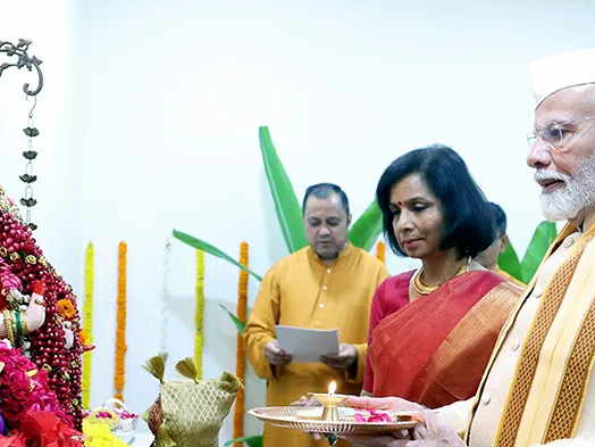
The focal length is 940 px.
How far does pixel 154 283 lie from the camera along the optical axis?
5542 millimetres

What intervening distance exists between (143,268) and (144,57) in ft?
3.97

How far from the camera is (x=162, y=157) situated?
5.62 meters

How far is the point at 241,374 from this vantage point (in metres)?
5.51

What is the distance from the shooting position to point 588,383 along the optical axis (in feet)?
5.14

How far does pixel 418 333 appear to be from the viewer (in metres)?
2.70

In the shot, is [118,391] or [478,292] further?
[118,391]

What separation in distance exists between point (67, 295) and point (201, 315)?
3.28 m

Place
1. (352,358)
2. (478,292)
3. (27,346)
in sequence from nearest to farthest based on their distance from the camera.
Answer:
(27,346) → (478,292) → (352,358)

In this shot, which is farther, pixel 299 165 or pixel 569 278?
pixel 299 165

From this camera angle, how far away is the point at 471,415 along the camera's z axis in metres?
1.85

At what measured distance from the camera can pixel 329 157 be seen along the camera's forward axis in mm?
5683

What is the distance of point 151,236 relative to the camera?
557 centimetres

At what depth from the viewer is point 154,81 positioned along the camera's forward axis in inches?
222

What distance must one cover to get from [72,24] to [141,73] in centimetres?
66

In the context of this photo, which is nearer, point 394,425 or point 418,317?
point 394,425

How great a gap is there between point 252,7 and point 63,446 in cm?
439

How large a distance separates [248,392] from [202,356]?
1.12 ft

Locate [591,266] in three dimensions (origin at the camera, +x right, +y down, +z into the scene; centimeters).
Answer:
(53, 8, 167)

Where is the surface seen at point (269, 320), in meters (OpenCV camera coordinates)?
(-0.14, 0.49, 4.70)

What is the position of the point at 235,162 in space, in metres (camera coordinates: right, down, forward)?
(-0.35, -0.35, 5.64)

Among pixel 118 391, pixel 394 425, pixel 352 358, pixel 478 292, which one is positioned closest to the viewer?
pixel 394 425

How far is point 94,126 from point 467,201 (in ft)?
10.4
